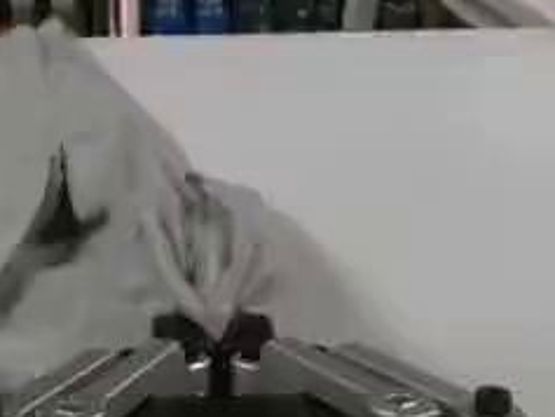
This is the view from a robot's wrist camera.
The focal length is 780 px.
What's the depth of the spot at (57,219) in this frame?
1) 70 cm
2) 304 cm
3) 34 cm
4) 146 cm
3
What's the depth of the spot at (495,15) in this frame?
1) 19 cm
2) 82 cm
3) 39 cm
4) 9 cm
2
What's the depth of the spot at (453,148) in this frame?
1) 28 cm
2) 49 cm
2
